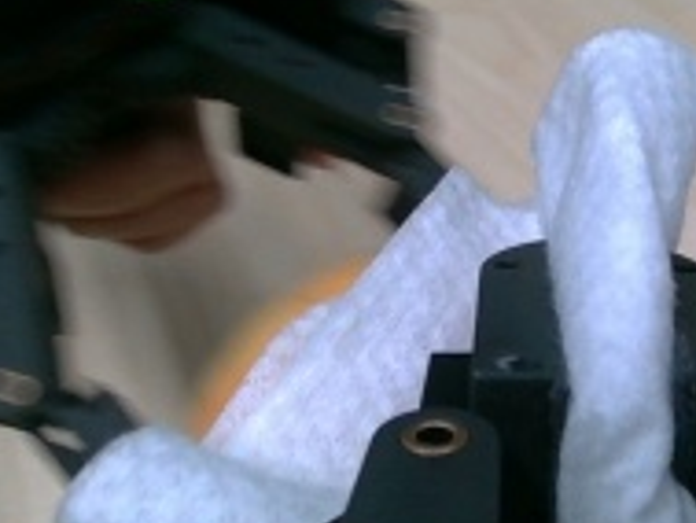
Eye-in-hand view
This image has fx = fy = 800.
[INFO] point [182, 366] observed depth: 27.0 cm.
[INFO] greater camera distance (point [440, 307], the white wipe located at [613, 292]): Point [440, 307].
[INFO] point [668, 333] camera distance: 7.9 cm.
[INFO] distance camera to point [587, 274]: 8.3 cm.
